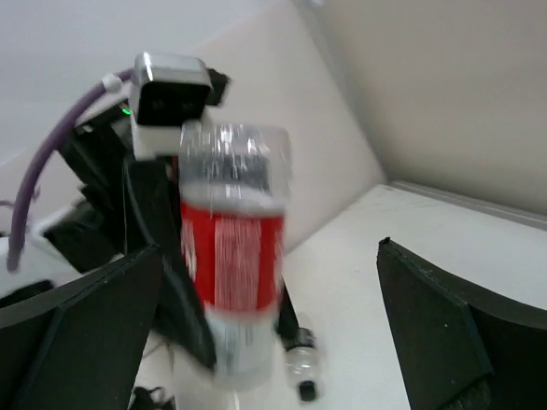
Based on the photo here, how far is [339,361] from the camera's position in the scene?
613mm

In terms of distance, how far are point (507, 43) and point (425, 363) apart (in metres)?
0.60

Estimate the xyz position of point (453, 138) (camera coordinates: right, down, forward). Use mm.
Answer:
(375, -138, 754)

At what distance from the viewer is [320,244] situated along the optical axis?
92.8 cm

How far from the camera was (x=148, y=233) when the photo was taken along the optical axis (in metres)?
0.21

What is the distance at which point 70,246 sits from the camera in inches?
12.90

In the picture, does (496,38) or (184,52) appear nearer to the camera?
(496,38)

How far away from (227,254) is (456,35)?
2.014 ft

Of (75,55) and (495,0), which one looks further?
(75,55)

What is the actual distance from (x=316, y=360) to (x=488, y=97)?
0.54m

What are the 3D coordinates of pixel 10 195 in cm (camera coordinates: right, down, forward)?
(-54.2, -1.9, 76.7)

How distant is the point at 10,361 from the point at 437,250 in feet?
2.41

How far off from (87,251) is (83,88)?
22.87 inches

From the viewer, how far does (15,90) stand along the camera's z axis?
73.3 cm

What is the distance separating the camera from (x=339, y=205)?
40.21 inches

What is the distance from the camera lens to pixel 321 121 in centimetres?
96.4

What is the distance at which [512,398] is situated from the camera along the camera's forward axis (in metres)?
0.06

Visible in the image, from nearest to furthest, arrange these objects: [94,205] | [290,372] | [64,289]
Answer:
[64,289]
[94,205]
[290,372]

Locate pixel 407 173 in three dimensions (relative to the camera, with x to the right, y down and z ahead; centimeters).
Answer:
(36.1, -8.5, 98.2)

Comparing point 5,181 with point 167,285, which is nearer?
point 167,285

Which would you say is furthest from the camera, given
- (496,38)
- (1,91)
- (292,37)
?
(292,37)

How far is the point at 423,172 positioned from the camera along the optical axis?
0.92 m

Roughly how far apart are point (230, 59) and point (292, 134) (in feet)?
0.77
